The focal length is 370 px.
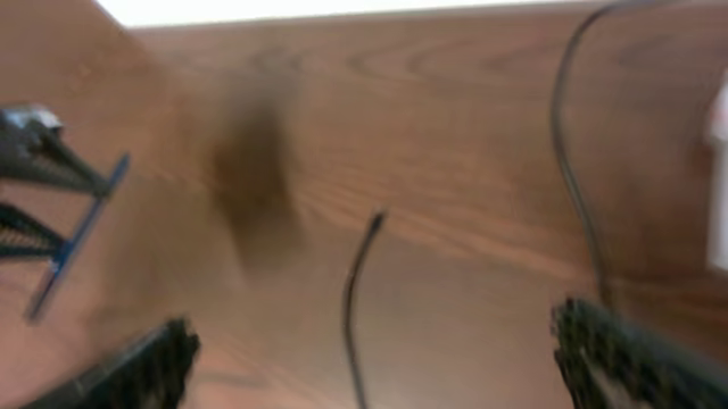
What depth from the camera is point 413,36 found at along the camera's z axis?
0.514 m

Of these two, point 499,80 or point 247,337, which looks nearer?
point 247,337

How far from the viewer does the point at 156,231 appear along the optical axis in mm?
530

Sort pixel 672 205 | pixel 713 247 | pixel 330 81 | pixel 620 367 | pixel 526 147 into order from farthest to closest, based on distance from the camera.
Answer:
pixel 330 81 > pixel 526 147 > pixel 672 205 > pixel 713 247 > pixel 620 367

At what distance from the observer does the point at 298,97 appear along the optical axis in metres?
0.545

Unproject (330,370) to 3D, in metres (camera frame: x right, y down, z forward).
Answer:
(-0.029, 0.163, 0.355)

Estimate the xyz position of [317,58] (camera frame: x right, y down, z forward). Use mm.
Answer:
(-66, -223, 568)

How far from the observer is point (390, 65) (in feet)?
1.662

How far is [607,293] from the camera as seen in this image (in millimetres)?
302

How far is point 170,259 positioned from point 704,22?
67.2 centimetres

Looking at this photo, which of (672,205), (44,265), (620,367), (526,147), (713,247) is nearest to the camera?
(620,367)

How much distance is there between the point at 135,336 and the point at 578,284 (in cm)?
50.0

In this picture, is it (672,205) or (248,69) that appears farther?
(248,69)

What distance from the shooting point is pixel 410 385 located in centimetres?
32.5

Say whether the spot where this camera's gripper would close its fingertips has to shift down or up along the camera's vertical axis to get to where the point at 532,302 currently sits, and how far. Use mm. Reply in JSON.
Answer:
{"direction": "down", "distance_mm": 52}

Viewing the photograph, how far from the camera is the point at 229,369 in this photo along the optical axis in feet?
1.293

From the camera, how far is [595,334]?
0.257 feet

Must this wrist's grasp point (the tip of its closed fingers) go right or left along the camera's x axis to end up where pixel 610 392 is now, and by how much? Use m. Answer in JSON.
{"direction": "right", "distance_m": 0.053}

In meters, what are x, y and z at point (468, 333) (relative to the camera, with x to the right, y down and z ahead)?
(0.095, 0.116, 0.326)

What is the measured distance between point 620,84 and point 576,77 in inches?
1.66

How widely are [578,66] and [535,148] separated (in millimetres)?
114

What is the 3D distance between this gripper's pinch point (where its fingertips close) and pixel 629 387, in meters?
0.057

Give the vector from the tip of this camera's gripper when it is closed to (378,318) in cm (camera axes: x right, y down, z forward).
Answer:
(1.7, 7.9, 26.6)

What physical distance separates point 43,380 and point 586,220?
676mm

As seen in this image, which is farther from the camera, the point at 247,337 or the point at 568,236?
the point at 247,337

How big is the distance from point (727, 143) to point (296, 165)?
431 millimetres

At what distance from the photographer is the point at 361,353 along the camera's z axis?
0.352 metres
